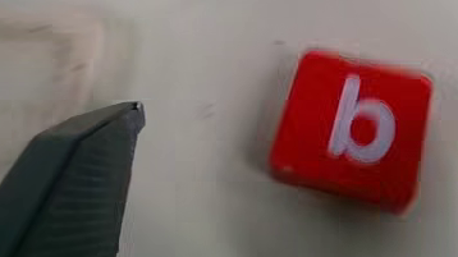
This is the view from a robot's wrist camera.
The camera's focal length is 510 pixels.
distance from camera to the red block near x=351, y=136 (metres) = 0.121
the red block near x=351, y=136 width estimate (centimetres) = 3.4
